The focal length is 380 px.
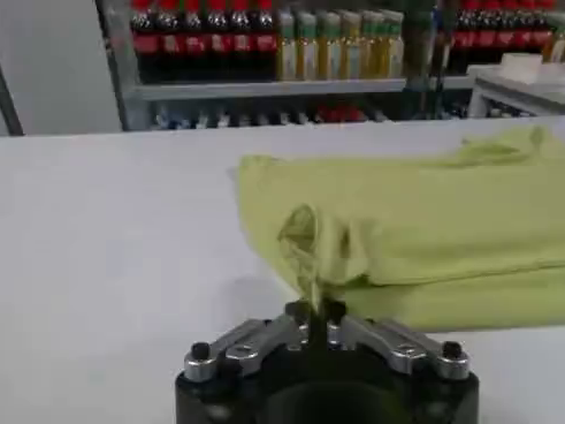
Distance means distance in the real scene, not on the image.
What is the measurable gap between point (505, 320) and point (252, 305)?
16.0 cm

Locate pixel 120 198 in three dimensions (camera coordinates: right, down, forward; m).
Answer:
(-0.160, -0.013, 0.377)

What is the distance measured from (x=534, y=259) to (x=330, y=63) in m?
1.065

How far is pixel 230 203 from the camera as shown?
14.51 inches

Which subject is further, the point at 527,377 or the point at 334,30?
the point at 334,30

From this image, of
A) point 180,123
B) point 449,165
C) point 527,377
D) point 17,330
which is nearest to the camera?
point 527,377

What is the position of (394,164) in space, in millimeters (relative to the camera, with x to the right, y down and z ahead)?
(124, -53, 419)

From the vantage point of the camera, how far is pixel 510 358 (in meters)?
0.211

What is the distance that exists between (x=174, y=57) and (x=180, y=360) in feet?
3.694

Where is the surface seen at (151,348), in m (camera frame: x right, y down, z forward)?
(-0.076, 0.079, 0.219)

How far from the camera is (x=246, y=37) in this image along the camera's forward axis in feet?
3.765

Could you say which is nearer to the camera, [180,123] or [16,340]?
[16,340]

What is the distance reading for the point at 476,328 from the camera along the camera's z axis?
0.234 m

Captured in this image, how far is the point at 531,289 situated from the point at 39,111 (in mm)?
2002

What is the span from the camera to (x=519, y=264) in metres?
0.275

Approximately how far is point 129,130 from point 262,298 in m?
1.036

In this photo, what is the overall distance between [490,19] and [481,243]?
131.3 centimetres

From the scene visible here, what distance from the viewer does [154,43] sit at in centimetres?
112.3

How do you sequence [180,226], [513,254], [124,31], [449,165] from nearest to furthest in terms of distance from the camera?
[513,254] → [180,226] → [449,165] → [124,31]

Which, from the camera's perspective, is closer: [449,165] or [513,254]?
[513,254]

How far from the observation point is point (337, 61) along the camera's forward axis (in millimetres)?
1218

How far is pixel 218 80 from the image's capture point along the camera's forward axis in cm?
118.0

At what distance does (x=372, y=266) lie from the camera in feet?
0.873
